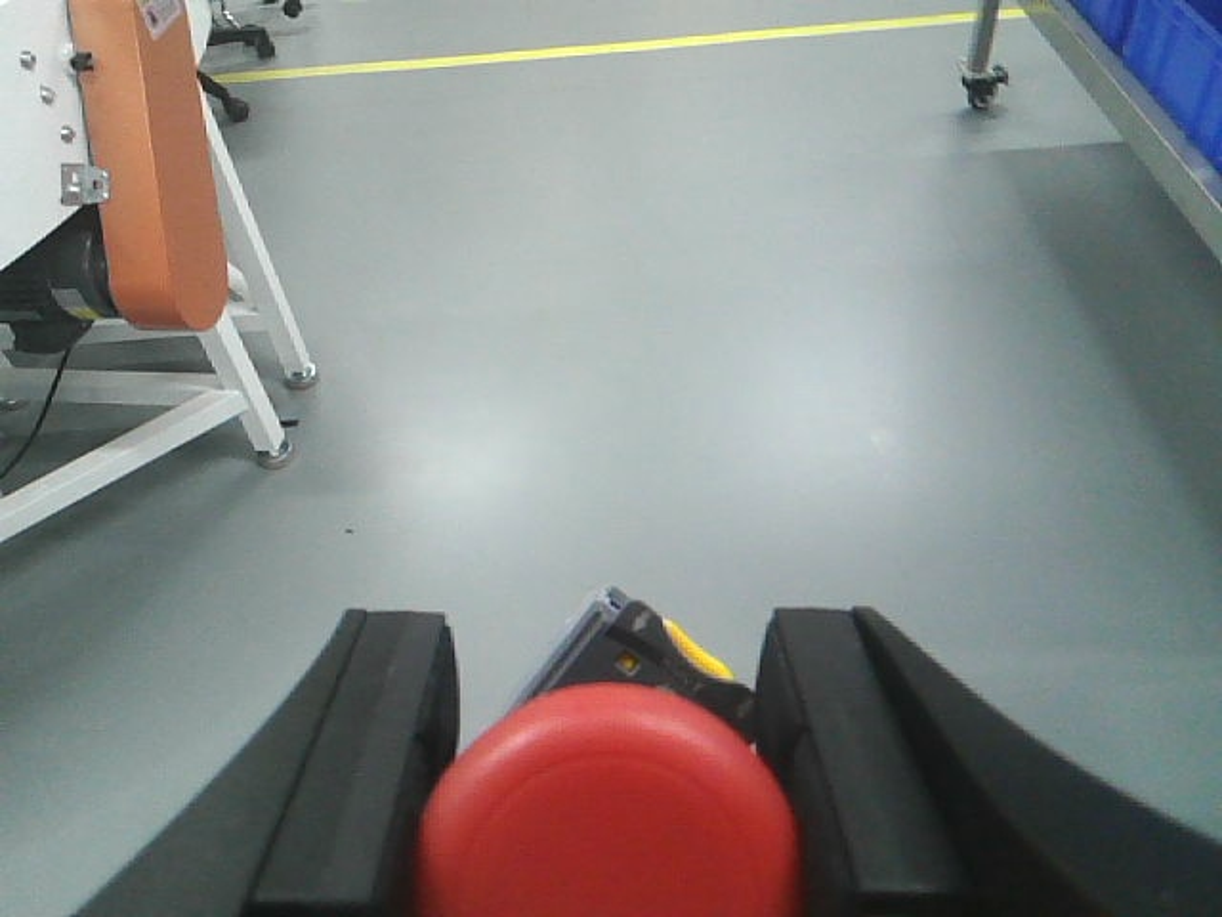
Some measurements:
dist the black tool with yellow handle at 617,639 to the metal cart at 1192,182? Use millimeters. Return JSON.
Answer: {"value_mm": 1456}
